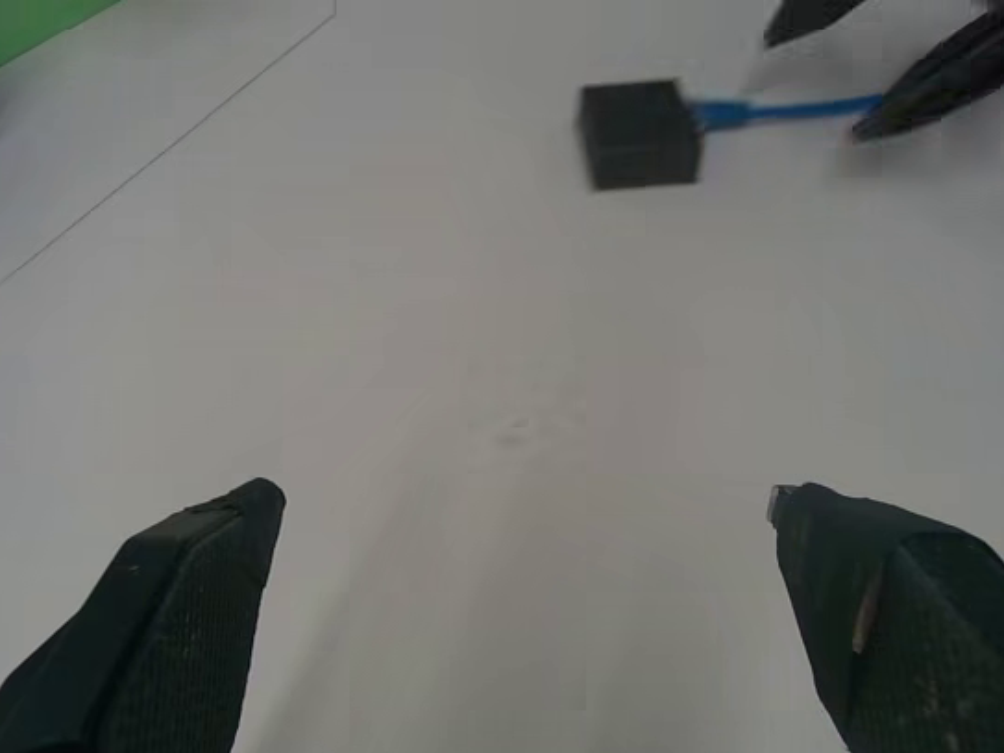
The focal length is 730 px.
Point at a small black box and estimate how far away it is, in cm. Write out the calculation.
Location: (638, 128)
Edges: (584, 139), (700, 130)
Span in pixels = sqrt((700 - 584)^2 + (139 - 130)^2) = 116 px
Physical span ≈ 4.6 cm
Depth = focal length * physical span / span in pixels = 730 * 4.6 / 116 = 28.9 cm
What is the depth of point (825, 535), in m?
0.09
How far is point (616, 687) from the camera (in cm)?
16.3
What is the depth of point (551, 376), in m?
0.24
